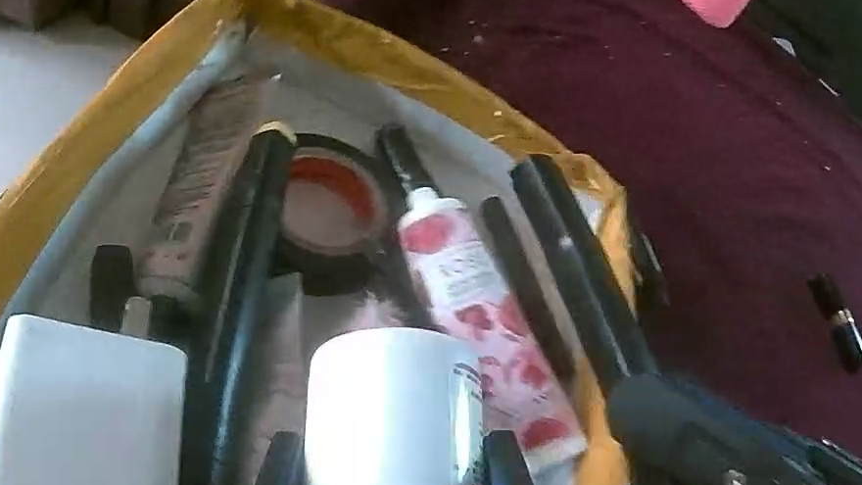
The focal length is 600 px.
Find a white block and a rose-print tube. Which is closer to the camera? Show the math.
White block: at (71, 451), depth ~ 10.9 cm
Rose-print tube: at (483, 323), depth ~ 19.0 cm
Depths: 10.9 < 19.0
Answer: white block
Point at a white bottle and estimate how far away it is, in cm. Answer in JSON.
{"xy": [385, 470], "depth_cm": 9.8}
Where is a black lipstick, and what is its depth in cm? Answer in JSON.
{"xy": [842, 323], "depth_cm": 32.9}
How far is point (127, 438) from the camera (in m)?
0.118
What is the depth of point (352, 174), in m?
0.218
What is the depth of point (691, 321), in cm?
28.0
